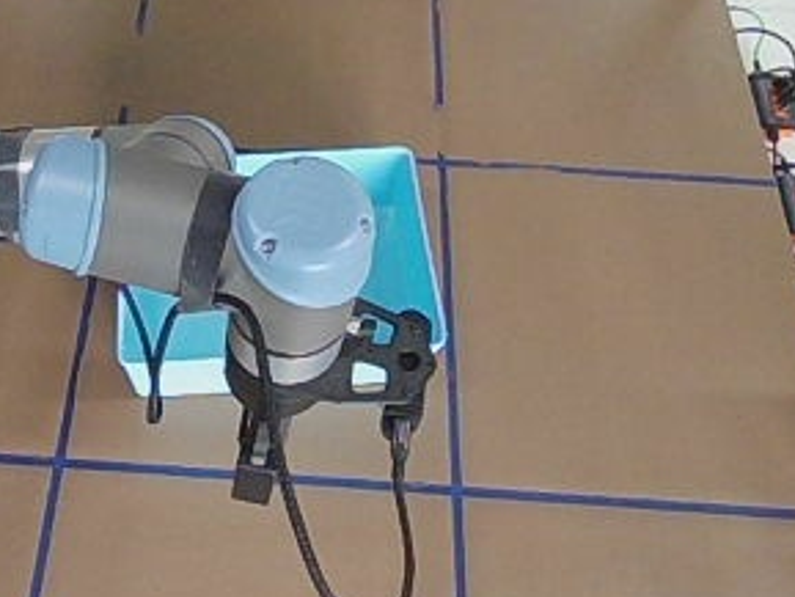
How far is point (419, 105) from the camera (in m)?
1.29
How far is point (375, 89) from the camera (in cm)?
130.3
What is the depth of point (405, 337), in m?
0.66
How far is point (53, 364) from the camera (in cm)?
108.6
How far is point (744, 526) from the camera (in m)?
0.99
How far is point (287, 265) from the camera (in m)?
0.52
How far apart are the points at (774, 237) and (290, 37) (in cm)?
63.7
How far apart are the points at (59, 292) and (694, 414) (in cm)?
68.9
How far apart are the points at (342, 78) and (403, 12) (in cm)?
15.2
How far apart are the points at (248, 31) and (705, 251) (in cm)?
62.6
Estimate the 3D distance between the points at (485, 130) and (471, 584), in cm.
54.6
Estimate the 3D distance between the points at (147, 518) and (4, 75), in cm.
60.7
